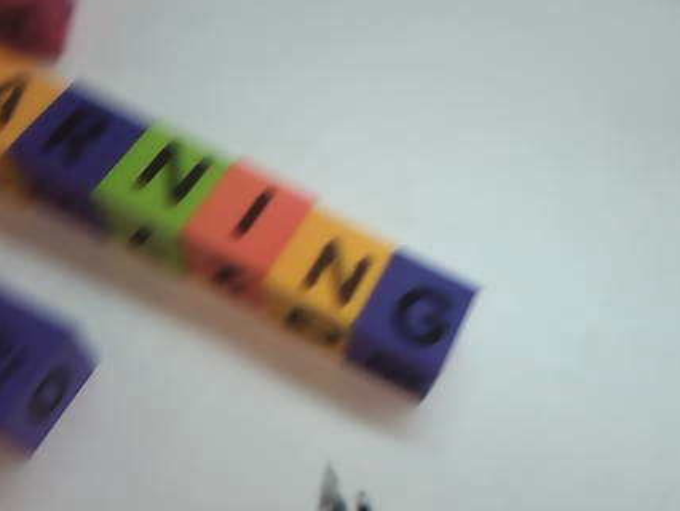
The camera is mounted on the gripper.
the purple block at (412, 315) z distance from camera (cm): 37.4
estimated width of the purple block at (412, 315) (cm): 4.8
